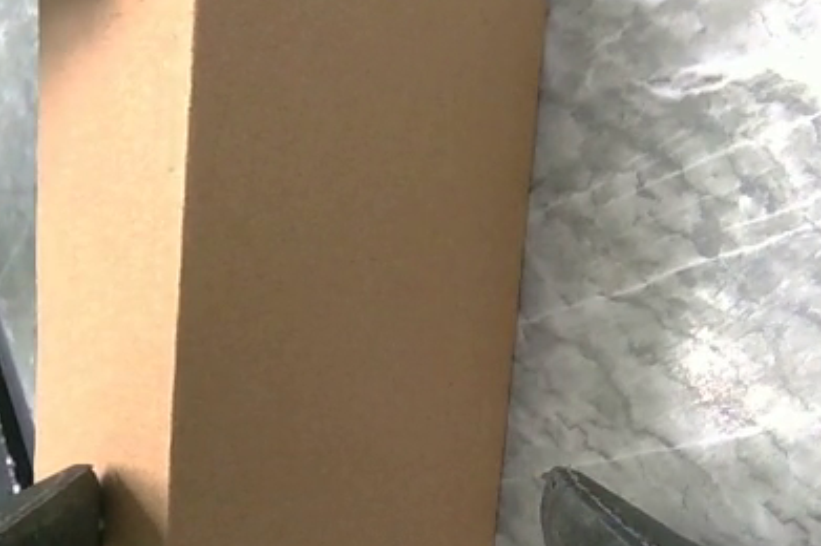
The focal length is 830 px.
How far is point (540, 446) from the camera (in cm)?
19.1
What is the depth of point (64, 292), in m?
0.156
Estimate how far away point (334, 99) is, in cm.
14.2
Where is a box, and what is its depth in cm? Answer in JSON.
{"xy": [290, 72], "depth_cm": 13.5}
